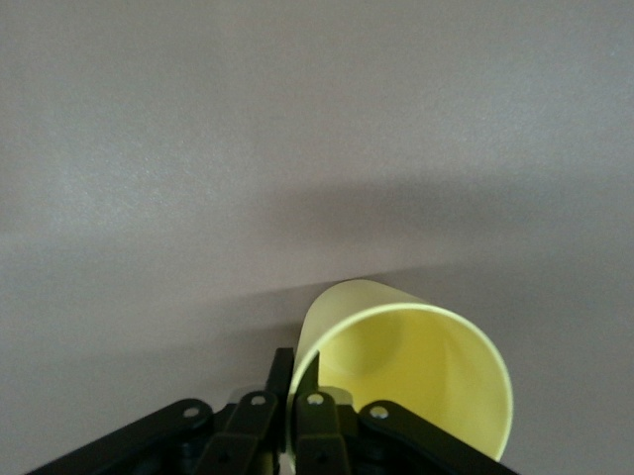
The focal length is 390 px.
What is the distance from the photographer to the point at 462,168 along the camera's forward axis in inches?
7.71

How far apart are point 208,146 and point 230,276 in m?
0.07

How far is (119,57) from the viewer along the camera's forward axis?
178 millimetres

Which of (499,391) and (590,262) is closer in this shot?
(499,391)

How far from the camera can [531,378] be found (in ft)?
0.70

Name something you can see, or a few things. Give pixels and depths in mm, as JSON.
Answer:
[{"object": "thin cup", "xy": [406, 372], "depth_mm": 194}]

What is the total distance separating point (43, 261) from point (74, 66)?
0.09 m

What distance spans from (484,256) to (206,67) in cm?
16.9

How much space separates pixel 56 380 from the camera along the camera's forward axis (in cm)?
19.3

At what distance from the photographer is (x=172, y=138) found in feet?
0.60

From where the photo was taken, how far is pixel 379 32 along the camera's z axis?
0.606ft

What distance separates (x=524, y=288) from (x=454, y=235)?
0.05 metres

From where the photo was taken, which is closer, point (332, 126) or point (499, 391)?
point (499, 391)

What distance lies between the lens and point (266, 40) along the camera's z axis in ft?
0.59

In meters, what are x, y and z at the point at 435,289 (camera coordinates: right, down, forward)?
(0.061, 0.025, 0.202)

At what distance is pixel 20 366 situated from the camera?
7.51 inches

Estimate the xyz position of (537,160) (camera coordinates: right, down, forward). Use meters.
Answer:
(0.113, -0.042, 0.198)

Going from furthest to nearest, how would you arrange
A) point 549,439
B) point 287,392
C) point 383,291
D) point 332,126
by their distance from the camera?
point 549,439 > point 332,126 > point 383,291 > point 287,392
